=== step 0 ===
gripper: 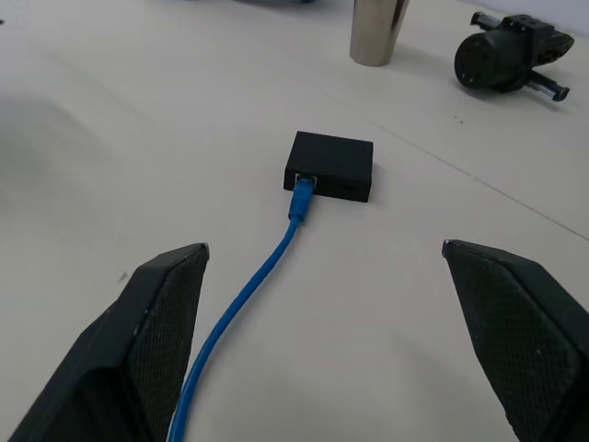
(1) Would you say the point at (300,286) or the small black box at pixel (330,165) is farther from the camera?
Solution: small black box at pixel (330,165)
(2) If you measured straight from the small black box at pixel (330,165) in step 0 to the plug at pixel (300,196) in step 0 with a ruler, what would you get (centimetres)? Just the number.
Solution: 3.2
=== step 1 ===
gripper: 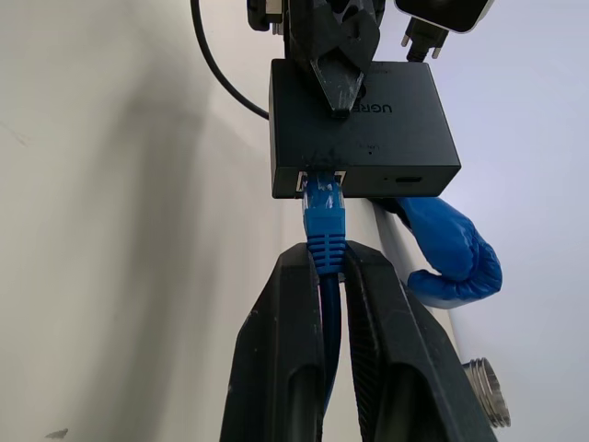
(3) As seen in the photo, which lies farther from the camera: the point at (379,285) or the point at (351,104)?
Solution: point at (351,104)
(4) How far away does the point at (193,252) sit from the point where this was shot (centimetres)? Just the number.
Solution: 20.0
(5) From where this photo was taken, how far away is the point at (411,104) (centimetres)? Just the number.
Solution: 12.0
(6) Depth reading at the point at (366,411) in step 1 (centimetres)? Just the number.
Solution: 6.7
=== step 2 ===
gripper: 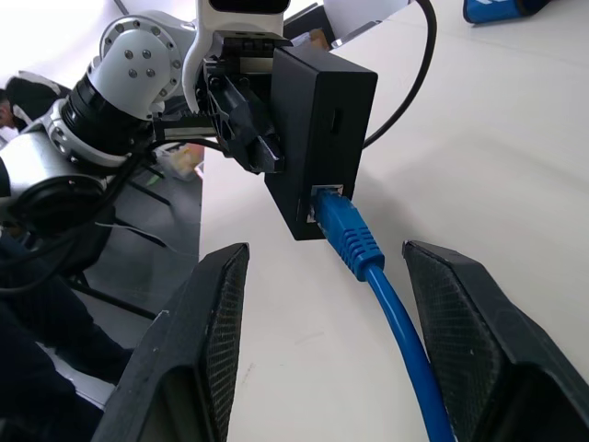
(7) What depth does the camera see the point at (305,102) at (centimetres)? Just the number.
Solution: 12.3
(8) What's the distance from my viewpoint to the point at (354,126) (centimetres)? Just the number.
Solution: 12.6
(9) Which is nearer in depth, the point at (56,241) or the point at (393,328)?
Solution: point at (393,328)
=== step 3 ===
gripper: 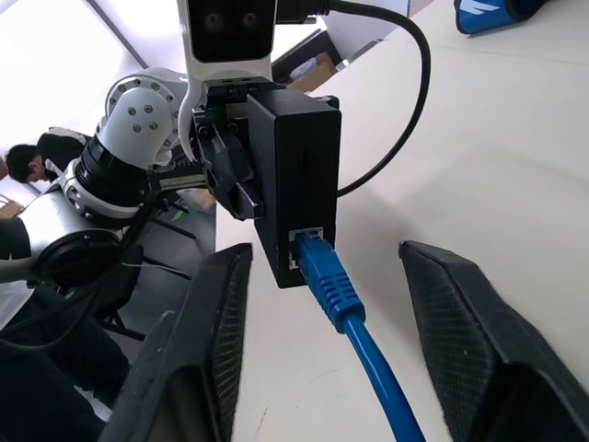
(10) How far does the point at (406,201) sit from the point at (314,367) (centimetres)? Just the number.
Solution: 15.0
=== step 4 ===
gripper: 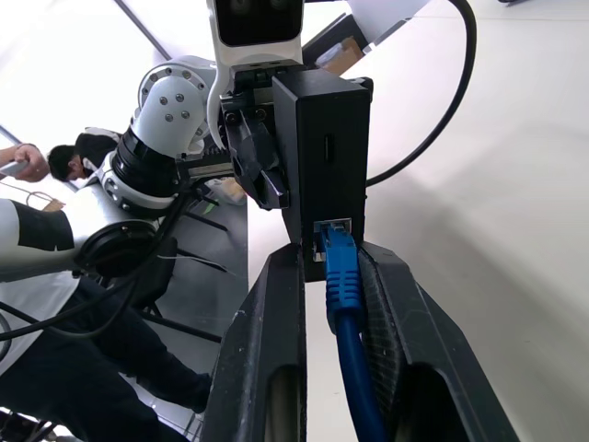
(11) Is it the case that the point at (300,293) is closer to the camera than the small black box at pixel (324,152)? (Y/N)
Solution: Y
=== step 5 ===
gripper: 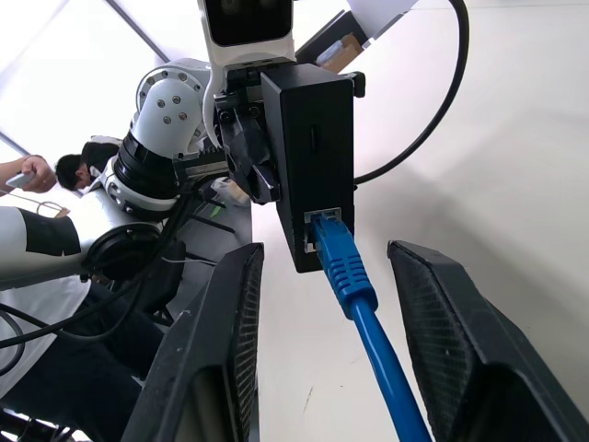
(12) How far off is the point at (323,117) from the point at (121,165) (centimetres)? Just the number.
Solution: 23.2
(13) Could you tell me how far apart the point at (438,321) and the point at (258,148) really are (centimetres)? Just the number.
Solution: 9.4
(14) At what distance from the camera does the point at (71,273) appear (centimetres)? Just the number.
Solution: 30.3
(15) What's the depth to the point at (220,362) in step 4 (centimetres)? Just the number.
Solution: 6.1
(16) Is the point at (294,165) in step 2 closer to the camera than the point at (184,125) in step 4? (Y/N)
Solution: Y
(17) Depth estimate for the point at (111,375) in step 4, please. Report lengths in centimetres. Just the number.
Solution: 91.0
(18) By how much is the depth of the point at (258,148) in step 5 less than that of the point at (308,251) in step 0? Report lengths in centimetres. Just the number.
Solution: 7.0
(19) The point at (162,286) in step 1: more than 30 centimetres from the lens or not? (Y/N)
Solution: N
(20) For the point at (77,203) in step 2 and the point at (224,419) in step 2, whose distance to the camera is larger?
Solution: point at (77,203) in step 2
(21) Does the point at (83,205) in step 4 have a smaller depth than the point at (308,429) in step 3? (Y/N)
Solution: N
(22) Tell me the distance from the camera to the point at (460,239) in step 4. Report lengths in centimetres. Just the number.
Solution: 23.9
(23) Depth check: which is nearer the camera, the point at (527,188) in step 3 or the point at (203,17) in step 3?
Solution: point at (203,17) in step 3
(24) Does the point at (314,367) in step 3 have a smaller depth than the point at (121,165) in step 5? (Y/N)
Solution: Y
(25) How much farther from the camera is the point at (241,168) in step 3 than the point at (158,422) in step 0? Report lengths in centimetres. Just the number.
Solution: 8.2
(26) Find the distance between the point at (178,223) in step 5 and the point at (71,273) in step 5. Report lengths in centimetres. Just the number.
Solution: 9.7
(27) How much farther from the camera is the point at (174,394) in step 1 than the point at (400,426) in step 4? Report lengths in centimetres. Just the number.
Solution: 9.0
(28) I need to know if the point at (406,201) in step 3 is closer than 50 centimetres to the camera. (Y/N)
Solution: Y
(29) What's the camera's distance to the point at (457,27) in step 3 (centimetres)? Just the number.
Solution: 45.2
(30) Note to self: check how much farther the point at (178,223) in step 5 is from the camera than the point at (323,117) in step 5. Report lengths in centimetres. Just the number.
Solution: 21.3
